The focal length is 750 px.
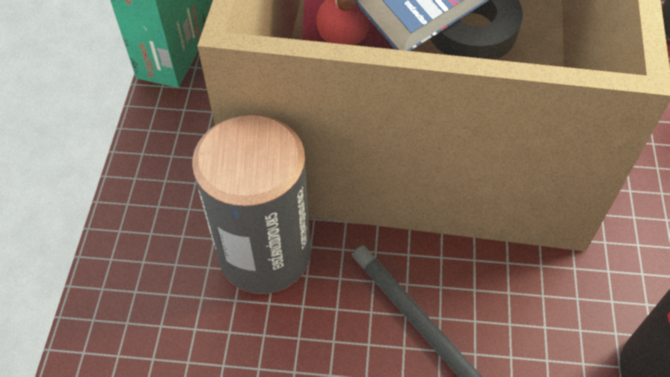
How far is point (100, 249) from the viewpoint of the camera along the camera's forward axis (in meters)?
0.544

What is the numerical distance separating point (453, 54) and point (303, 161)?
0.187m

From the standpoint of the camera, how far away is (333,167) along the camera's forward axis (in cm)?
50.1

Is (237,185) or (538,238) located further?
(538,238)

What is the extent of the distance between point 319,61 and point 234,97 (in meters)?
0.066

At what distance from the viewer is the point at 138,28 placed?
0.581m

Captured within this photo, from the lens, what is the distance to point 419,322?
0.500 meters

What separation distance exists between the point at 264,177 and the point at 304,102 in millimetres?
54

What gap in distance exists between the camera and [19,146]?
65.77 inches

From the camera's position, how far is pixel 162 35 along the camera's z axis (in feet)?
1.902

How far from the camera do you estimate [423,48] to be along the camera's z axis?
65.0 cm

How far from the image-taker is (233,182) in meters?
0.429

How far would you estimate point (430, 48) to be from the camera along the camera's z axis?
25.59 inches

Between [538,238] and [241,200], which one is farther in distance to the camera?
[538,238]

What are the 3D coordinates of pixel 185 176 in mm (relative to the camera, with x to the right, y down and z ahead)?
(-115, -10, 580)

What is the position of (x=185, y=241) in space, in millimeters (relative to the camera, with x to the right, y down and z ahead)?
(-109, 38, 548)

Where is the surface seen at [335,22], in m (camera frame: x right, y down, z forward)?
(0.000, -0.119, 0.542)

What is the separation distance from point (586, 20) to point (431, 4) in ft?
0.475

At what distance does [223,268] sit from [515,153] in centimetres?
20.9

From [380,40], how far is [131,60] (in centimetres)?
20.4
